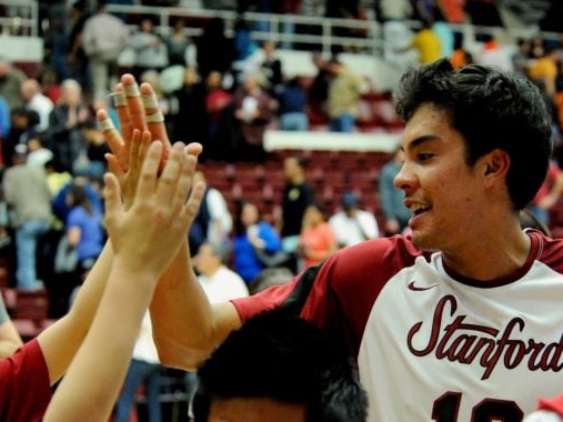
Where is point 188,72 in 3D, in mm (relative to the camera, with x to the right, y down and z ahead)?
(-1232, -1826, 15275)

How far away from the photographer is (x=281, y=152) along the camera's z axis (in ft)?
55.1

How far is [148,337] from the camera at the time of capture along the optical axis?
883 cm

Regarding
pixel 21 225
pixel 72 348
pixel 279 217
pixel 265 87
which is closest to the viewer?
pixel 72 348

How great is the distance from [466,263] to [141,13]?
17295 mm

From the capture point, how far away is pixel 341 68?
693 inches

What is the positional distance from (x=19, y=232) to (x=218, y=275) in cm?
297

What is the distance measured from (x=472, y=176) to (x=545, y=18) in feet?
63.2

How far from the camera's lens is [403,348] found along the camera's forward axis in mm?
2862

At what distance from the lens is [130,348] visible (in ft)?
6.70

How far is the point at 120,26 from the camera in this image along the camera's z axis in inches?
632

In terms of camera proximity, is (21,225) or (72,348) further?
(21,225)

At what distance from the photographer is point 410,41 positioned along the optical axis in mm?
19676

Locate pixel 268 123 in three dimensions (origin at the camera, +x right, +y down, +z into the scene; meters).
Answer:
(-0.19, -1.24, 16.39)

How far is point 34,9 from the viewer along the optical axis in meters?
18.3

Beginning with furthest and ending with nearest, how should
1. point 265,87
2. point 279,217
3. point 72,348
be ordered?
point 265,87 → point 279,217 → point 72,348

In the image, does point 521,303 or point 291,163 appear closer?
point 521,303

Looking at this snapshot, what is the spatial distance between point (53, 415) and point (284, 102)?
15149 millimetres

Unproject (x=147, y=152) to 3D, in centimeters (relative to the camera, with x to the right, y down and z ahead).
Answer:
(-25, -11, 219)

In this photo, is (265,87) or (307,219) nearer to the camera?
(307,219)

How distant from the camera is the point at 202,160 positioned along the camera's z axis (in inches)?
612

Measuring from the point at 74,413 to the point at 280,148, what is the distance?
1531 cm

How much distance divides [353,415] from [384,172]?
12.1 metres
